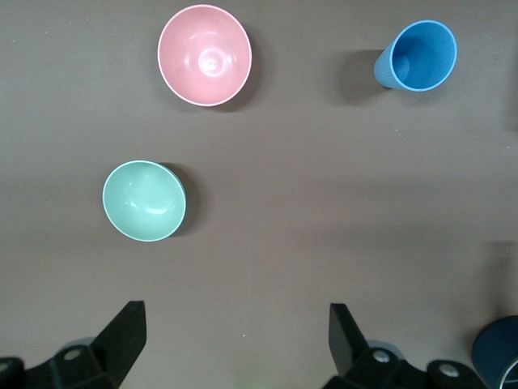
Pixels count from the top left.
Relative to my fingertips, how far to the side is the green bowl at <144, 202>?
Left 18.9 centimeters.

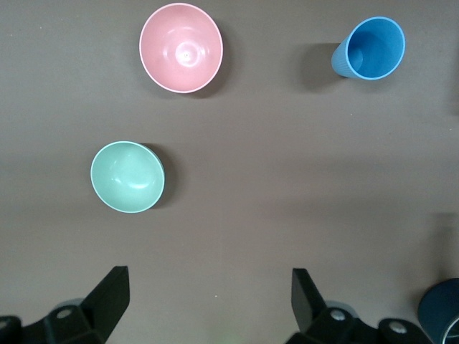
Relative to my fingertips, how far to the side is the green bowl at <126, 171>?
Left 19.0 centimeters.

